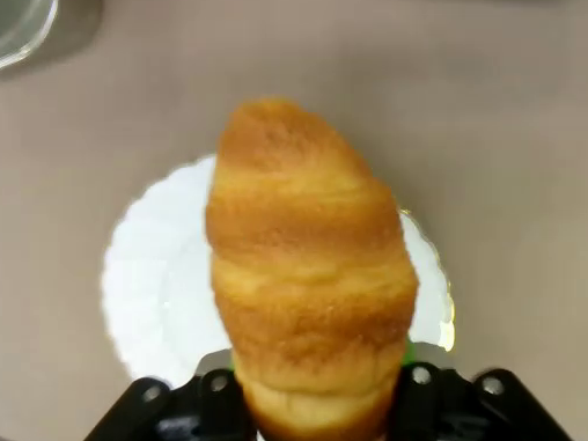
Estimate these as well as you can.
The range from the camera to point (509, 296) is 236 mm.
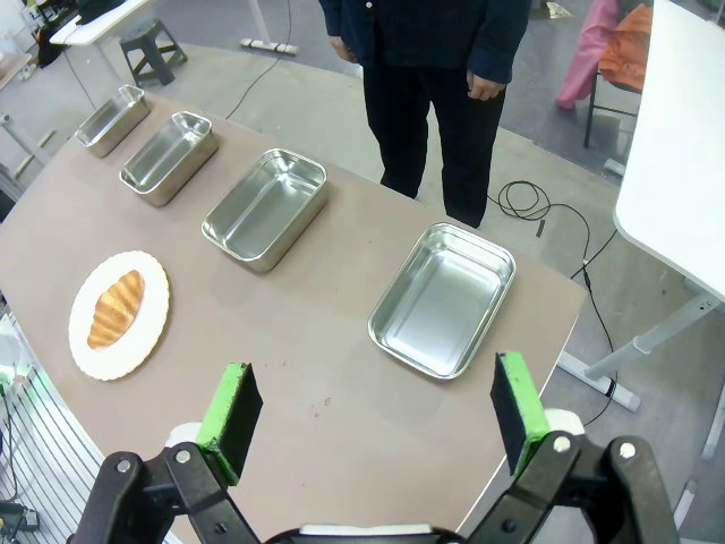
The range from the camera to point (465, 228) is 535 mm.
